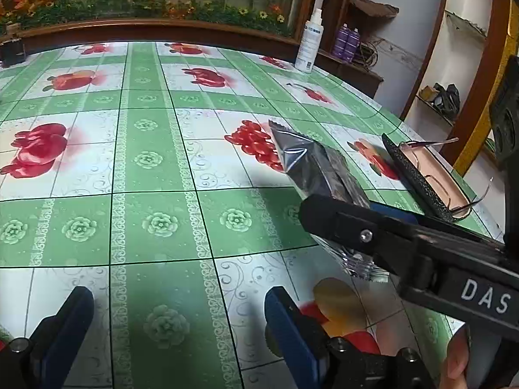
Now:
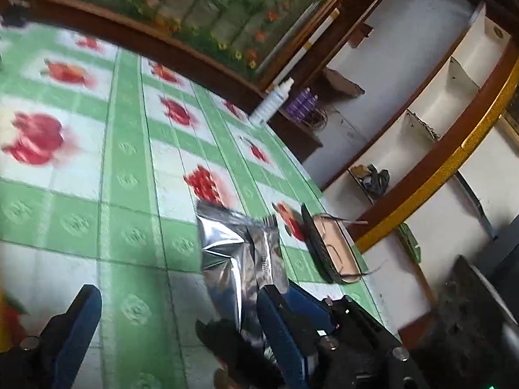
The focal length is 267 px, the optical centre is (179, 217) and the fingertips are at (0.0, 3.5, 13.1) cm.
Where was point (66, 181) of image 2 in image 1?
[71, 182]
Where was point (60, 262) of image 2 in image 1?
[59, 278]
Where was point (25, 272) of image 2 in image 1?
[16, 299]
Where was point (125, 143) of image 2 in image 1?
[143, 121]
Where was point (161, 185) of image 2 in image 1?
[196, 153]
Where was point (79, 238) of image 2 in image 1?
[86, 243]
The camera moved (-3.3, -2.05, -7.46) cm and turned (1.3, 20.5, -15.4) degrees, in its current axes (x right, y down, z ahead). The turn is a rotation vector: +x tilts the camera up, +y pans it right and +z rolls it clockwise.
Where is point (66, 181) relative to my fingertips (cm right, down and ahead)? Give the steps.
In image 1: (71, 182)
Lens distortion: small
Without the rotation = (71, 182) rotated by (-1.3, -20.5, 15.4) degrees = (-46, 131)
Disparity in x = -46 − 66 = -112 px
Pixels from centre = -46 − 179 = -225 px
Depth = (focal length × move right − pixels from centre × move ahead) ÷ disparity = (267 × (-3.3) − (-225) × (-7.46)) ÷ (-112) = (-881.1 − 1678.5) ÷ (-112) = -2559.6 ÷ (-112) = 22.9 cm
Right of the camera ≈ -10.4 cm
Down from the camera ≈ -3.3 cm
Offset = (right, down, depth) − fingertips = (-10.4, -3.3, 22.9) − (0.0, 3.5, 13.1) = (-10.4, -6.8, 9.8) cm
If I closed now, would that point be between the fingertips? no
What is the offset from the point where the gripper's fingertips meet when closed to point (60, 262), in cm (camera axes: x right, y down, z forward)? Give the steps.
In image 1: (59, 278)
Lens distortion: significant, but it mostly cancels in the depth
Without the rotation = (59, 278) rotated by (-1.3, -20.5, 15.4) degrees = (-104, 244)
Disparity in x = -104 − 60 = -164 px
Pixels from centre = -104 − 179 = -283 px
Depth = (focal length × move right − pixels from centre × move ahead) ÷ disparity = (267 × (-3.3) − (-283) × (-7.46)) ÷ (-164) = (-881.1 − 2111.18) ÷ (-164) = -2992.28 ÷ (-164) = 18.2 cm
Right of the camera ≈ -8.8 cm
Down from the camera ≈ 3.3 cm
Offset = (right, down, depth) − fingertips = (-8.8, 3.3, 18.2) − (0.0, 3.5, 13.1) = (-8.8, -0.2, 5.1) cm
If I closed now, would that point be between the fingertips? no
